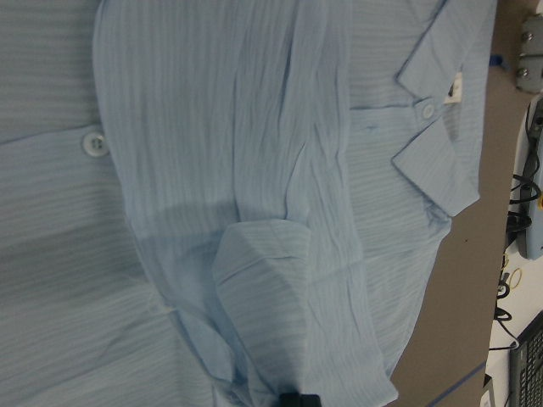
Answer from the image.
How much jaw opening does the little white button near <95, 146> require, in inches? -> 0.4 in
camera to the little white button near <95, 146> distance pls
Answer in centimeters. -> 19.3 cm
